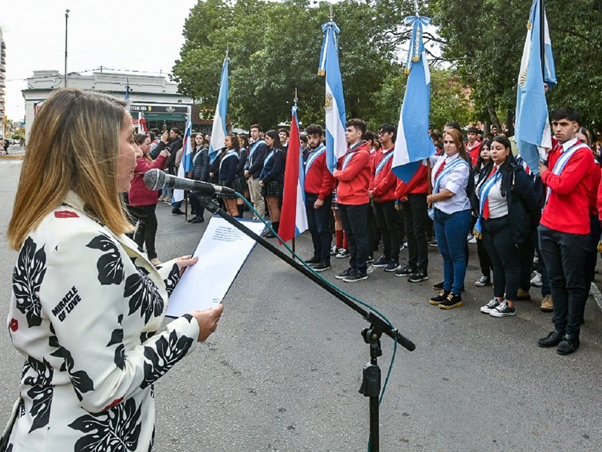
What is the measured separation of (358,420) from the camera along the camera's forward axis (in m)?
3.61

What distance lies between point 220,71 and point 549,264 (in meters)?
28.0

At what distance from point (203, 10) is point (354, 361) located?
126 ft

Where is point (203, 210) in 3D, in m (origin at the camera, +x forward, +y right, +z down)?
(12.84, -2.22, -0.35)

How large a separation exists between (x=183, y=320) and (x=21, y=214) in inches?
21.0

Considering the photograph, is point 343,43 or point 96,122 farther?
point 343,43

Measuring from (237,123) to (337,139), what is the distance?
71.9ft

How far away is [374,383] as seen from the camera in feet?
7.02

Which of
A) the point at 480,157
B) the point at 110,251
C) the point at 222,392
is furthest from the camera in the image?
the point at 480,157

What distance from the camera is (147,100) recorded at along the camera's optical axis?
5903 cm

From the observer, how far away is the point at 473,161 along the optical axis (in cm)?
968

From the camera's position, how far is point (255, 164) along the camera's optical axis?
11.3 metres

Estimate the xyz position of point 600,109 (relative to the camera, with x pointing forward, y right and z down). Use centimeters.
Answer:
(1041, 555, -216)

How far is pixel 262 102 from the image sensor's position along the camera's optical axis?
25.1 metres

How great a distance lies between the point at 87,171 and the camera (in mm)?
1523

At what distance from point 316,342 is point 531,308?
254 cm

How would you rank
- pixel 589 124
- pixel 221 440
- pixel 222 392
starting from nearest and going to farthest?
pixel 221 440 → pixel 222 392 → pixel 589 124

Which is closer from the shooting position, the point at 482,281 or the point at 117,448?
the point at 117,448

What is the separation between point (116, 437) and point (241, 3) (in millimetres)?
40514

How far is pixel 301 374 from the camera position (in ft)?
14.3

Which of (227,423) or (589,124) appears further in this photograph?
(589,124)

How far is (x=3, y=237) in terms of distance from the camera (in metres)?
10.7

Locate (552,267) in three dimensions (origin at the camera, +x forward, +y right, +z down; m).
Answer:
(4.88, 2.18, 0.36)
